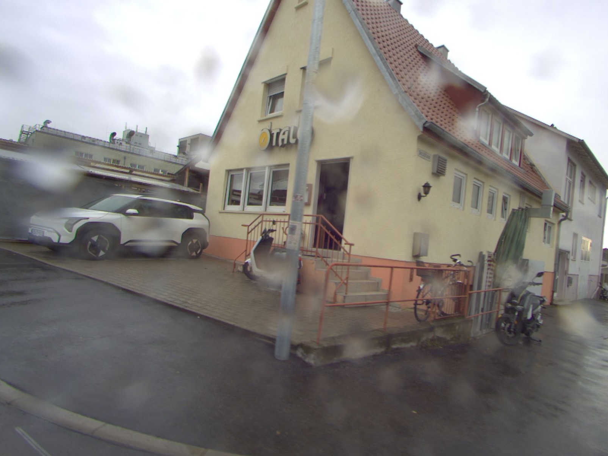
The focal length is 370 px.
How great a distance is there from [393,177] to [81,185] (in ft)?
29.4

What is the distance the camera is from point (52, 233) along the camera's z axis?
833 centimetres

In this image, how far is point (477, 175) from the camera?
9359 mm

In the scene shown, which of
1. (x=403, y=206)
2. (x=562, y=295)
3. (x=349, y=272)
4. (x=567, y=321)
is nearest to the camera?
(x=349, y=272)

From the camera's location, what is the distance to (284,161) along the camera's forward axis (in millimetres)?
10487

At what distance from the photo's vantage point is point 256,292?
718 centimetres

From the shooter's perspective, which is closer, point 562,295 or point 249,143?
point 249,143

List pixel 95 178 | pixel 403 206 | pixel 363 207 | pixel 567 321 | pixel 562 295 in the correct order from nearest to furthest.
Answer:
pixel 403 206
pixel 363 207
pixel 567 321
pixel 95 178
pixel 562 295

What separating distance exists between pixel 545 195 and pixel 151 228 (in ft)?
39.8

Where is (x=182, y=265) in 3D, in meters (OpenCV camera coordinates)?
(-3.02, 0.90, 9.55)

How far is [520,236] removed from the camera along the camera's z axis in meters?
8.74

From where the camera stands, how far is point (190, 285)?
6.95 metres

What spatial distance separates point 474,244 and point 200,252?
761 cm

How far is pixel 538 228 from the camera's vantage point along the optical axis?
13.2 m

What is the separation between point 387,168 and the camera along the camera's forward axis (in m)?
7.89

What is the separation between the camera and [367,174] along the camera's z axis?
8.28 metres

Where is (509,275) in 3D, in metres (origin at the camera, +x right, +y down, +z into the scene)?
(5.00, 1.12, 8.79)

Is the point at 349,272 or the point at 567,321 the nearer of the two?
the point at 349,272

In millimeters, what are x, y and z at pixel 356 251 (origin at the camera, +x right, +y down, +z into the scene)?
(1166, 504, 8267)

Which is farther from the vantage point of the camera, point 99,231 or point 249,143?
point 249,143

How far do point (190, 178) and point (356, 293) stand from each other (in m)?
9.56

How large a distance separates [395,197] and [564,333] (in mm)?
5595

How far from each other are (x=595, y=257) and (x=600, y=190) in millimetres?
3910
